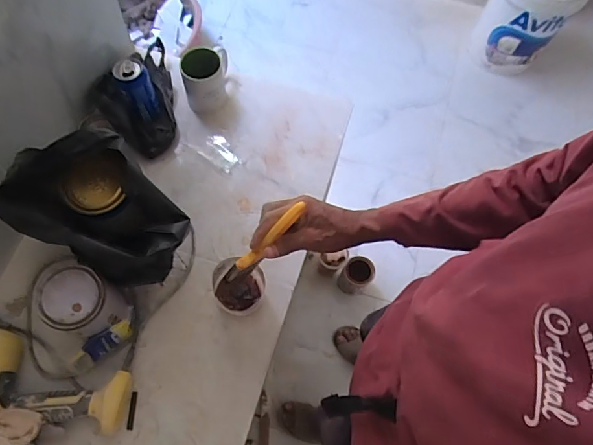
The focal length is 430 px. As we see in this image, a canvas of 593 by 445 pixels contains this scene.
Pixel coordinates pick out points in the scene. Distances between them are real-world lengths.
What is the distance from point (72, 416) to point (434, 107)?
67.04 inches

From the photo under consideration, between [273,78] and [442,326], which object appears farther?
[273,78]

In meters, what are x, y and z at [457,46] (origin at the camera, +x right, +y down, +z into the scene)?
(0.627, -0.689, 1.835)

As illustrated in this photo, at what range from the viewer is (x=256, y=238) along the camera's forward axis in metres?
0.567

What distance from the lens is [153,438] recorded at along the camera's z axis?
25.19 inches

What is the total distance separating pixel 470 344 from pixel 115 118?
76.0 cm

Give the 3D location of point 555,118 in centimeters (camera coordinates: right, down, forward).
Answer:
(112.8, -44.6, 205.1)

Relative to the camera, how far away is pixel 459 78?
1862 mm

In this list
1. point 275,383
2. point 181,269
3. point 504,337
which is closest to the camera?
point 504,337

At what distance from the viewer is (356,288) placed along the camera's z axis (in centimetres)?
143.5

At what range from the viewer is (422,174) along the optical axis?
180.1 centimetres

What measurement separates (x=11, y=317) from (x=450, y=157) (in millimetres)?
1639

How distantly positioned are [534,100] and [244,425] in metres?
1.877

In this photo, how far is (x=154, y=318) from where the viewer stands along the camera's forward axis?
2.326 feet

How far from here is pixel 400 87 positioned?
186.4 cm

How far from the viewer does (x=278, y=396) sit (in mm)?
1319

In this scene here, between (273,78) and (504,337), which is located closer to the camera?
(504,337)

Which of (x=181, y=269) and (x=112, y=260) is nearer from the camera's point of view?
(x=112, y=260)

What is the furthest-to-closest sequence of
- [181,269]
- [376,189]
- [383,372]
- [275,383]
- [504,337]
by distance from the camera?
1. [376,189]
2. [275,383]
3. [181,269]
4. [383,372]
5. [504,337]

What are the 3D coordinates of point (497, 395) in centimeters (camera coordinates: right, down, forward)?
(11.0, 9.6, 24.3)

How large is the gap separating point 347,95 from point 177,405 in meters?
1.541

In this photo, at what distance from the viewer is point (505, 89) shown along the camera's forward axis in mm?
1917

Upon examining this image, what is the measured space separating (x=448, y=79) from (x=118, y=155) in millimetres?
1569
